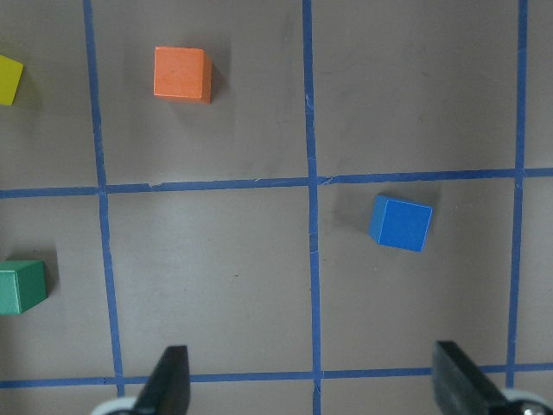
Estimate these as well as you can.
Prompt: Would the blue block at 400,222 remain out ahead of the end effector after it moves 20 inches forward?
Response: No

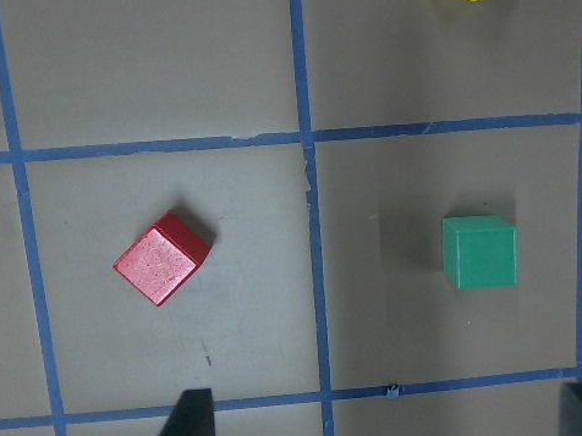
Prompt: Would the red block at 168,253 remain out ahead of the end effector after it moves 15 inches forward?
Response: No

